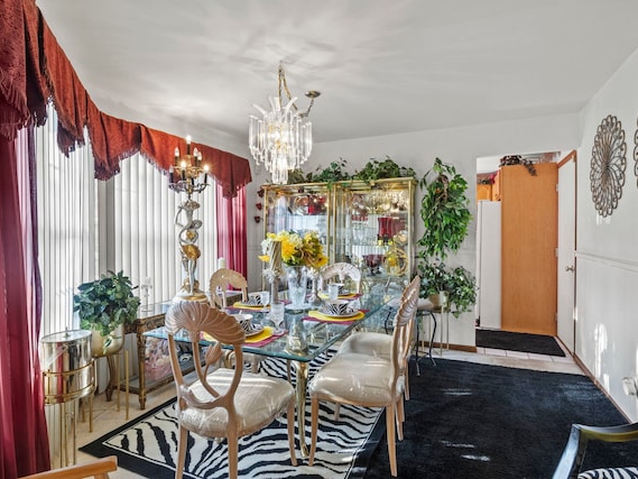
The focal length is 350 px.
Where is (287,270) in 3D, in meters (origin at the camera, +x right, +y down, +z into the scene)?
(-0.22, 0.22, 2.47)

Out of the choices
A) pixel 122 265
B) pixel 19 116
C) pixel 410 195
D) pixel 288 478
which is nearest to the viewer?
pixel 19 116

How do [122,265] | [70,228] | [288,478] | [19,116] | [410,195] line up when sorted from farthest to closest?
1. [410,195]
2. [122,265]
3. [70,228]
4. [288,478]
5. [19,116]

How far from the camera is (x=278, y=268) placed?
232 centimetres

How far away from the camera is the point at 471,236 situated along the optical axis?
156 inches

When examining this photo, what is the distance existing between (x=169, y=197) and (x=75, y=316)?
4.85 feet

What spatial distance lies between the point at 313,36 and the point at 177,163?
1236 millimetres

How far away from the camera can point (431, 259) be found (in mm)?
4057

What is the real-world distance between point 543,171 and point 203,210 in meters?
4.15

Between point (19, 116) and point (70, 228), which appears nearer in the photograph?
point (19, 116)

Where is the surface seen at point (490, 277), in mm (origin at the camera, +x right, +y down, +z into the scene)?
(2317, 515, 4788)

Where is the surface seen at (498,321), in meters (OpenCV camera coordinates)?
(2.42, 1.10, 4.78)

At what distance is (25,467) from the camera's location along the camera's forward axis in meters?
1.49

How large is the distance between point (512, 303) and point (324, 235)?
2.67 m

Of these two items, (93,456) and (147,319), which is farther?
(147,319)

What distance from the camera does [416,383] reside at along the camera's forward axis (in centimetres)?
306

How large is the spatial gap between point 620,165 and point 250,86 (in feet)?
9.15

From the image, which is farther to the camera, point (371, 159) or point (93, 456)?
point (371, 159)

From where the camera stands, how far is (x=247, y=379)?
74.2 inches

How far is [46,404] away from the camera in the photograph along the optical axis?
1796 millimetres

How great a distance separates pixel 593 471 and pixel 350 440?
1.25m

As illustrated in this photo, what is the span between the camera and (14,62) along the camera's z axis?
45.2 inches

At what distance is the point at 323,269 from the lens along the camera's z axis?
11.1ft
